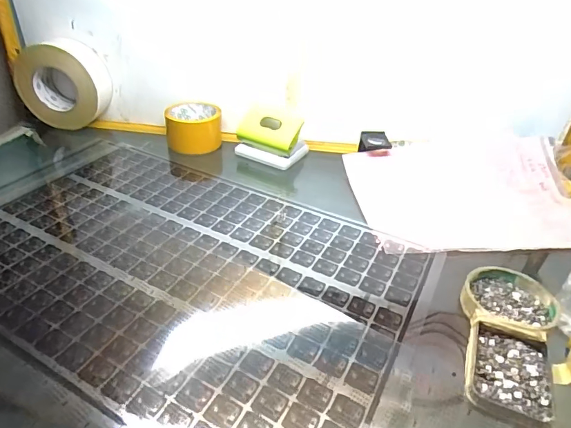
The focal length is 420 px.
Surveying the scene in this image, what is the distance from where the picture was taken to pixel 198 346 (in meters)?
0.373

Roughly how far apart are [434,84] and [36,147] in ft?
2.483

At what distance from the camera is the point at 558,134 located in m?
0.723

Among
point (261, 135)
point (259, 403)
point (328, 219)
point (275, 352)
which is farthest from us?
point (261, 135)

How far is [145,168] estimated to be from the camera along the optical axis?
64.1 cm

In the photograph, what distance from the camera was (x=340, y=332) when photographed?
15.80 inches

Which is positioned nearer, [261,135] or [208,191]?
[208,191]

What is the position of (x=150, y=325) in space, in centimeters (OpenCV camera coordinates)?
(-12.7, 10.5, 39.1)

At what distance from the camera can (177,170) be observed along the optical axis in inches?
25.35

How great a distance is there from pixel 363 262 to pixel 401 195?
164 millimetres

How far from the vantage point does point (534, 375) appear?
36.8 cm

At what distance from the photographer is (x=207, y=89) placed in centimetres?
79.9

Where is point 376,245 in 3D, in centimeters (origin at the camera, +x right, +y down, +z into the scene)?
(11.0, 3.8, 51.8)

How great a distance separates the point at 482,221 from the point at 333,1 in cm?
47.6

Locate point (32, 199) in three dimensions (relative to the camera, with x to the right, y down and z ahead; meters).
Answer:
(-0.345, -0.020, 0.557)

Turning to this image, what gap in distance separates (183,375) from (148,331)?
2.38 inches

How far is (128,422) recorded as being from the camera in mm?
311

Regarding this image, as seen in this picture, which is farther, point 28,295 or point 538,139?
point 538,139

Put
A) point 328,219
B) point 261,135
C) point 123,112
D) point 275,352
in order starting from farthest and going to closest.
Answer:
point 123,112
point 261,135
point 328,219
point 275,352

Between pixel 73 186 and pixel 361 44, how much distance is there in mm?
568

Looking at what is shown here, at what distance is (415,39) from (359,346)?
0.622 metres

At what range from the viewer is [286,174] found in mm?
703

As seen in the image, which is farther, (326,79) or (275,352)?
(326,79)
